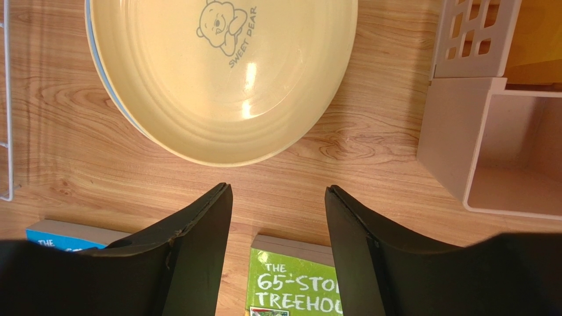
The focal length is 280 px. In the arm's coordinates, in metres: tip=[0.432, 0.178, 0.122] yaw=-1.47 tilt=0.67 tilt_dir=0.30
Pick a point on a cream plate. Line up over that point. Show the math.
Cream plate: at (217, 79)
Going straight down, the gripper lands at: (296, 150)
Offset right in the image ≈ -0.064 m
Offset up in the image ≈ 0.061 m
Image right, in the arm's axes = (cos(yaw), sin(yaw)) = (cos(-1.47), sin(-1.47)) = (0.101, -0.995)
Image up, in the arm's axes = (-sin(yaw), cos(yaw)) = (0.995, 0.101)
Move = offset right × image right + offset up × image up = -0.064 × (0.101, -0.995) + 0.061 × (0.995, 0.101) = (0.054, 0.070) m
Goal = tip + move = (0.432, 0.178) + (0.054, 0.070) = (0.486, 0.248) m
Length of the move = √(0.054² + 0.070²) = 0.088 m
Already lined up (within 0.02 m)? 0.088 ≥ 0.02, so no
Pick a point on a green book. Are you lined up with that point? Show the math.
Green book: at (297, 286)
Going straight down, the gripper lands at: (296, 150)
Offset right in the image ≈ 0.004 m
Offset up in the image ≈ -0.121 m
Image right, in the arm's axes = (cos(yaw), sin(yaw)) = (cos(-1.47), sin(-1.47)) = (0.101, -0.995)
Image up, in the arm's axes = (-sin(yaw), cos(yaw)) = (0.995, 0.101)
Move = offset right × image right + offset up × image up = 0.004 × (0.101, -0.995) + (-0.121) × (0.995, 0.101) = (-0.120, -0.016) m
Goal = tip + move = (0.432, 0.178) + (-0.120, -0.016) = (0.312, 0.162) m
Length of the move = √((-0.120)² + (-0.016)²) = 0.121 m
Lined up (within 0.02 m)? 0.121 ≥ 0.02, so no
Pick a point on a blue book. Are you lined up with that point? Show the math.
Blue book: at (59, 237)
Going straight down, the gripper lands at: (296, 150)
Offset right in the image ≈ -0.246 m
Offset up in the image ≈ -0.096 m
Image right, in the arm's axes = (cos(yaw), sin(yaw)) = (cos(-1.47), sin(-1.47)) = (0.101, -0.995)
Image up, in the arm's axes = (-sin(yaw), cos(yaw)) = (0.995, 0.101)
Move = offset right × image right + offset up × image up = -0.246 × (0.101, -0.995) + (-0.096) × (0.995, 0.101) = (-0.120, 0.235) m
Goal = tip + move = (0.432, 0.178) + (-0.120, 0.235) = (0.312, 0.413) m
Length of the move = √((-0.120)² + 0.235²) = 0.264 m
Lined up (within 0.02 m)? 0.264 ≥ 0.02, so no
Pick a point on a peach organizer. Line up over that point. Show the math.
Peach organizer: at (501, 145)
Going straight down, the gripper lands at: (296, 150)
Offset right in the image ≈ 0.161 m
Offset up in the image ≈ 0.009 m
Image right, in the arm's axes = (cos(yaw), sin(yaw)) = (cos(-1.47), sin(-1.47)) = (0.101, -0.995)
Image up, in the arm's axes = (-sin(yaw), cos(yaw)) = (0.995, 0.101)
Move = offset right × image right + offset up × image up = 0.161 × (0.101, -0.995) + 0.009 × (0.995, 0.101) = (0.025, -0.159) m
Goal = tip + move = (0.432, 0.178) + (0.025, -0.159) = (0.457, 0.019) m
Length of the move = √(0.025² + (-0.159)²) = 0.161 m
Already lined up (within 0.02 m)? 0.161 ≥ 0.02, so no
